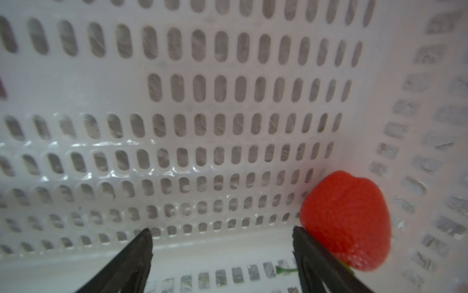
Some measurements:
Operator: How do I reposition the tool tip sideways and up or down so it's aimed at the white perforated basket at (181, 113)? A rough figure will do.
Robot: 22 mm left, 64 mm up
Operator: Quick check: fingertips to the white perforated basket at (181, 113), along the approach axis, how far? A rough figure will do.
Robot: about 17 mm
